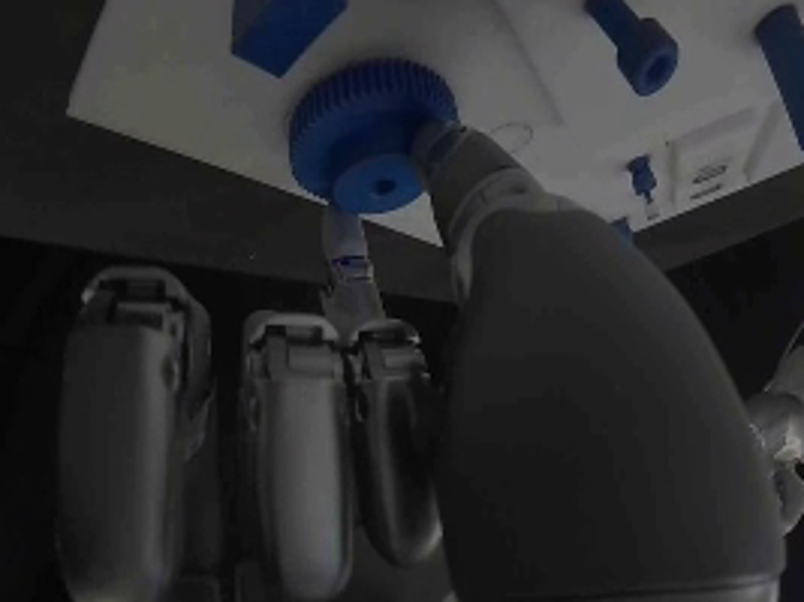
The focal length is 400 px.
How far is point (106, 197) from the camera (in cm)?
14.0
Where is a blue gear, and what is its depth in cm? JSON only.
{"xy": [353, 133], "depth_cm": 12.1}
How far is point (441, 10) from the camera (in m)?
0.10
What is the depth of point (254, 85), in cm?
11.1
